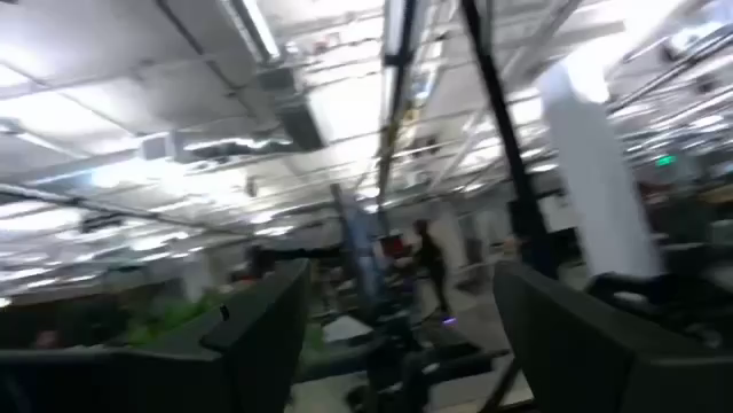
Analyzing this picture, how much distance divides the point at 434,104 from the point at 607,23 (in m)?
1.641

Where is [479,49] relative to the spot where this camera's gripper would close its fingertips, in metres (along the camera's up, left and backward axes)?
(0.399, -0.250, -0.769)

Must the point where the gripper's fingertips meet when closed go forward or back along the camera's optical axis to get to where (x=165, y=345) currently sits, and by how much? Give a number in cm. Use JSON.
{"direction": "back", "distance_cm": 5.1}

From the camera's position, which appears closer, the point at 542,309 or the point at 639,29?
the point at 542,309

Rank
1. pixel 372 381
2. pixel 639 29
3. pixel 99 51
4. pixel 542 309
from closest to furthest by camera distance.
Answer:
pixel 542 309, pixel 372 381, pixel 99 51, pixel 639 29

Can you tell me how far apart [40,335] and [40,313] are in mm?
301

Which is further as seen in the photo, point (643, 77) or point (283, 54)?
point (643, 77)

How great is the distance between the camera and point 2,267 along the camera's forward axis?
4.333 meters

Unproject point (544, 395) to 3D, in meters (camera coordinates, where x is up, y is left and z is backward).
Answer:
(-0.041, -0.038, -0.081)

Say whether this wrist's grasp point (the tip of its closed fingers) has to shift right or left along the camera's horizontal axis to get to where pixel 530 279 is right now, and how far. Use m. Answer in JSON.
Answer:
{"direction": "right", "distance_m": 0.029}

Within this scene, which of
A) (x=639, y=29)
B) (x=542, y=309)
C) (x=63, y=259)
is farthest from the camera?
(x=63, y=259)

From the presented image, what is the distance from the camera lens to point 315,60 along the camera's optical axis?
3067 millimetres

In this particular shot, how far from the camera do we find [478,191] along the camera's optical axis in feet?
15.520

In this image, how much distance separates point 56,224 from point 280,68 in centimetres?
351.7

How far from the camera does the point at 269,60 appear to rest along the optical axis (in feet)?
9.546

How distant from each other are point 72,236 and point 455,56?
481.4 cm

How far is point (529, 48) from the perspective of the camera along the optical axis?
3.293 metres

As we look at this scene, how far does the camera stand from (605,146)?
2.846 m

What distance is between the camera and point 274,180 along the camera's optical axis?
4.848m

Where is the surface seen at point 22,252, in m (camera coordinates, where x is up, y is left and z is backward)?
(-0.514, 4.147, -4.380)

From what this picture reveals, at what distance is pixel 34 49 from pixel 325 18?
194.6 cm

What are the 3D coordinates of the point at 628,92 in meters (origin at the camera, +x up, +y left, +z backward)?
(1.273, -2.804, -3.984)

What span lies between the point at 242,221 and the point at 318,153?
1447 mm

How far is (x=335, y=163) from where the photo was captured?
187.05 inches

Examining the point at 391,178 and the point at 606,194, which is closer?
the point at 606,194

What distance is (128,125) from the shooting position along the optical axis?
132.05 inches

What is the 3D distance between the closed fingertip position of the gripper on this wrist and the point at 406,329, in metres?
0.644
